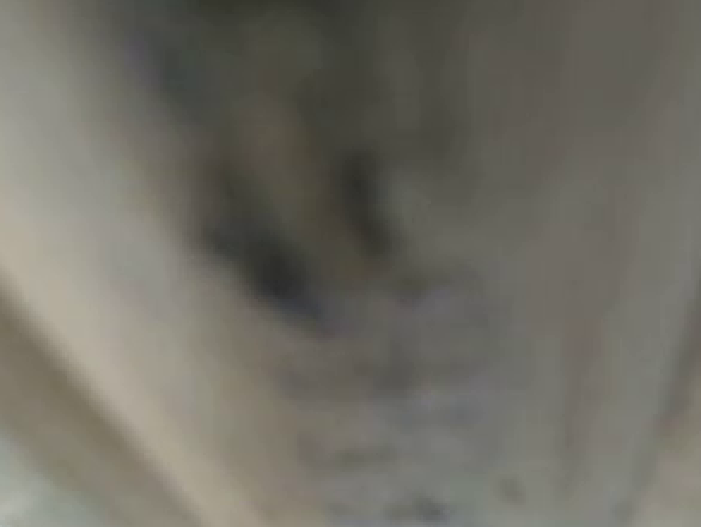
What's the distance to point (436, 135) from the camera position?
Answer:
3.3 centimeters.
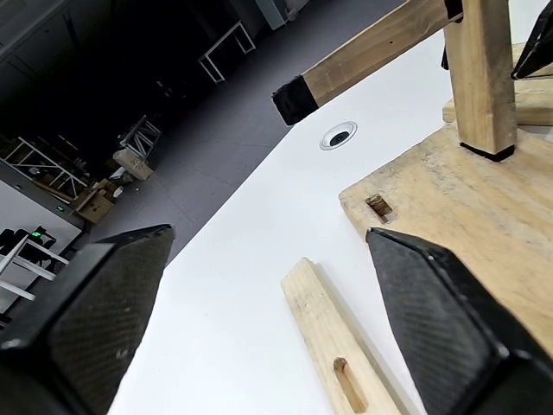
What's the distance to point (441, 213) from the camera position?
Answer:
19.2 centimeters.
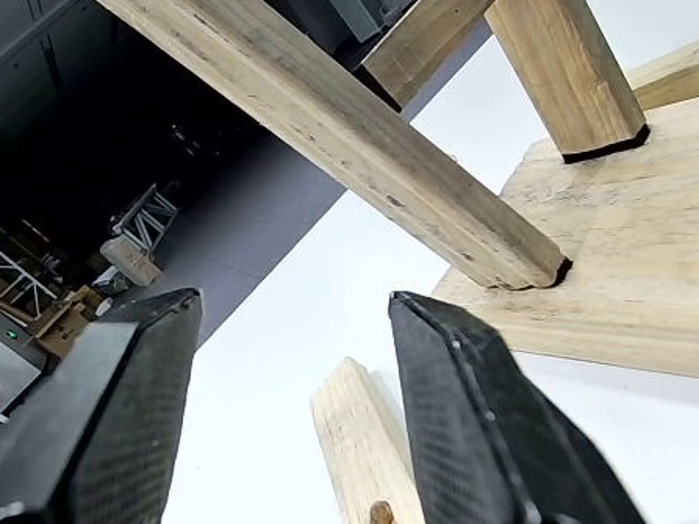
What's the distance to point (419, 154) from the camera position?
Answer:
17.8 centimeters.
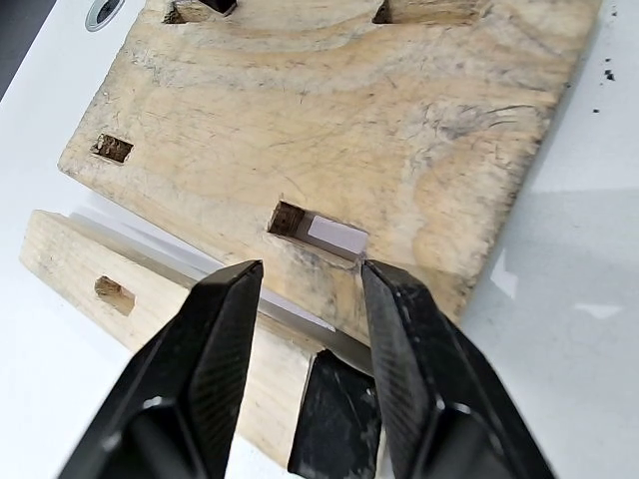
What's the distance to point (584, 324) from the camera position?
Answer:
9.1 centimeters.
